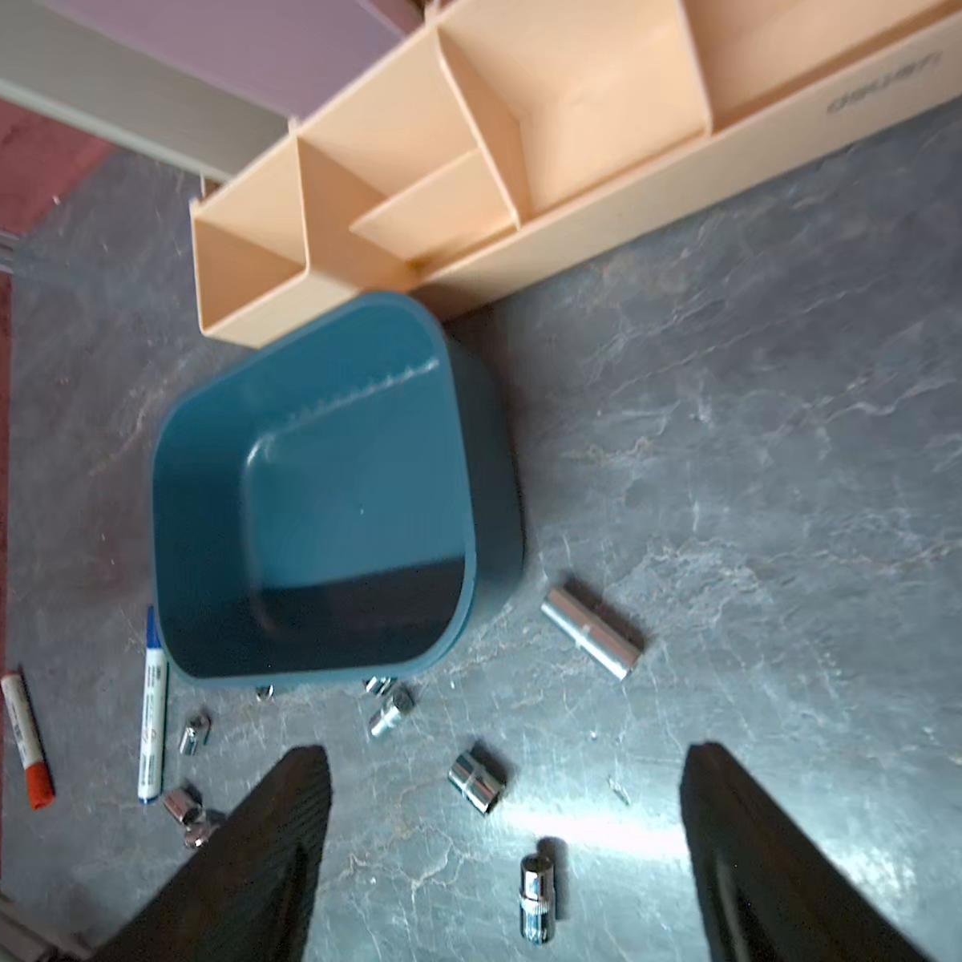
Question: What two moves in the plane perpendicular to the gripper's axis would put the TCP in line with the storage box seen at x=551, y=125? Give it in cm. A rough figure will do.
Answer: 2 centimetres right, then 11 centimetres up

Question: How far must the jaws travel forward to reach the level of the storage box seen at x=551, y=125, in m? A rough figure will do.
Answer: 0.22 metres

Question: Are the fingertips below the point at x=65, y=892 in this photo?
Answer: no

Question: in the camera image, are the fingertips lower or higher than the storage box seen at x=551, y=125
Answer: lower

